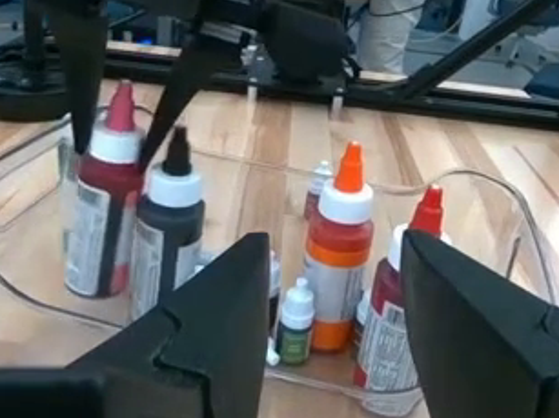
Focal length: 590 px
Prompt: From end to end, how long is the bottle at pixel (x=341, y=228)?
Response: About 0.123m

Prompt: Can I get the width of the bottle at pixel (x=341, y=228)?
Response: About 0.034m

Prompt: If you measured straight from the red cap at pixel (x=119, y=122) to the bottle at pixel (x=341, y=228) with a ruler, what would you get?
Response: About 0.125m

